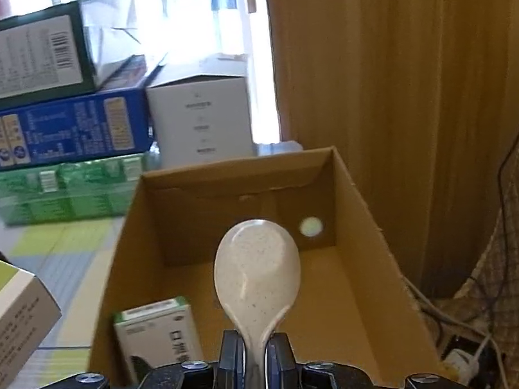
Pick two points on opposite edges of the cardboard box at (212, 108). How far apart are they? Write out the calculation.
Actual size ≈ 13.0 cm
Endpoints: (152, 117), (248, 103)
Size in pixels = √((248 - 152)² + (117 - 103)²) = 97 px
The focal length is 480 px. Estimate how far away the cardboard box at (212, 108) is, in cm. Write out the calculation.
Depth = focal length × actual size / size in pixels = 480 × 13.0 / 97 = 64.3 cm
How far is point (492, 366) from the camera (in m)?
0.733
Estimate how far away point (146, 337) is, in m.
0.336
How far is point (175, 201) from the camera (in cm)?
51.9
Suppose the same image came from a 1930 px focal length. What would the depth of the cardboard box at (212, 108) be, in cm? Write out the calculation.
Depth = focal length × actual size / size in pixels = 1930 × 13.0 / 97 = 258.7 cm
